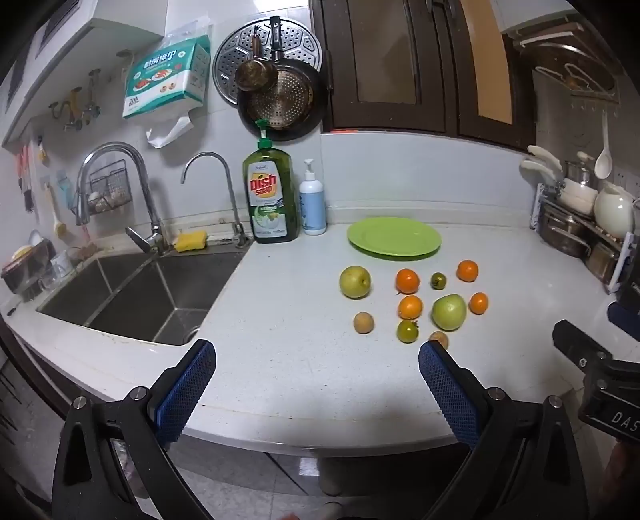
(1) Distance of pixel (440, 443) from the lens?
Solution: The camera is 7.0in from pixel (440, 443).
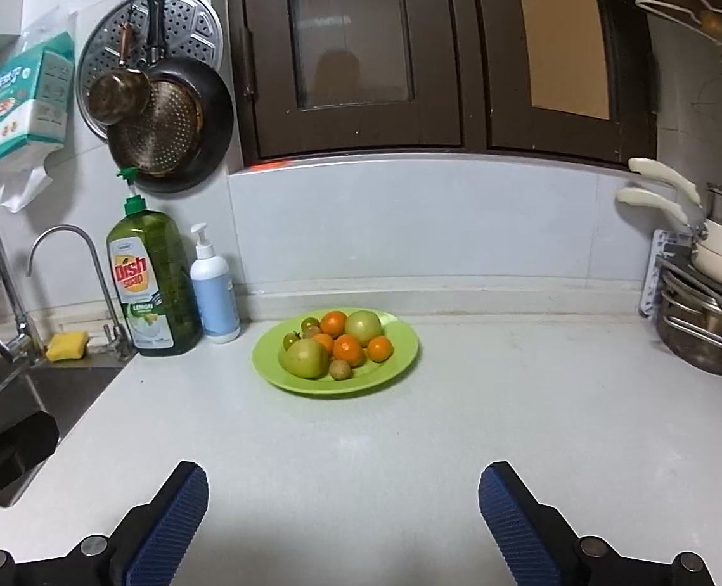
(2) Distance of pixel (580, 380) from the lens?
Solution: The camera is 17.1in from pixel (580, 380).
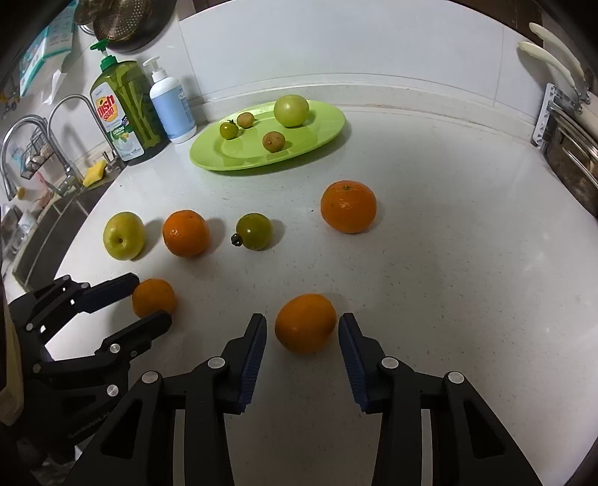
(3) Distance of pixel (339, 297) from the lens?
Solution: The camera is 5.9in from pixel (339, 297).
